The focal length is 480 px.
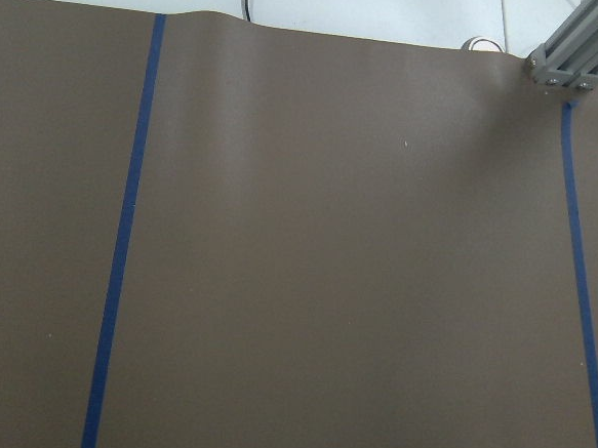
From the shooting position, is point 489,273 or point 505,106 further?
point 505,106

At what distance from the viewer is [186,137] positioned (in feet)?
1.380

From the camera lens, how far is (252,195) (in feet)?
1.353

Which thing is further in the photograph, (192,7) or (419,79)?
(192,7)

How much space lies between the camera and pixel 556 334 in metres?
0.403

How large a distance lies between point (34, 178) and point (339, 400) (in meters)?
0.306

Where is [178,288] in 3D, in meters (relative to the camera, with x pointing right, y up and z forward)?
(-0.096, -0.052, 0.383)

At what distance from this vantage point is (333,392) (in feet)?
1.221

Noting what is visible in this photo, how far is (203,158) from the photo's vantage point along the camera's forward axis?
1.367ft

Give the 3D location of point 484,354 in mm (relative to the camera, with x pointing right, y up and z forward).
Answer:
(155, -109, 393)

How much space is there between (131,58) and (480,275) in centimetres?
36.8

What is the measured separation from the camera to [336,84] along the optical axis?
17.80 inches

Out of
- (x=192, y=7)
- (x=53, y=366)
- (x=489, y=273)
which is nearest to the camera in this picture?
(x=53, y=366)

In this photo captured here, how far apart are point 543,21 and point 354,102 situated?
1.216 ft

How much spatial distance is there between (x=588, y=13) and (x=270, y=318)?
37.0 centimetres

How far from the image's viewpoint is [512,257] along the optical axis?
16.53 inches

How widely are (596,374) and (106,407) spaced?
39.7 cm

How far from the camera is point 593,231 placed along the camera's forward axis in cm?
43.5

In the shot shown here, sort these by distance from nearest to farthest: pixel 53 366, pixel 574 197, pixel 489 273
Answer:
pixel 53 366
pixel 489 273
pixel 574 197

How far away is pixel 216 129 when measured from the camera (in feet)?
1.397

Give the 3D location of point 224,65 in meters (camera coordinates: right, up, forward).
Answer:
(-0.069, 0.148, 0.444)

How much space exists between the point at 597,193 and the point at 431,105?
17.9 centimetres

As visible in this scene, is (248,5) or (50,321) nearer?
(50,321)
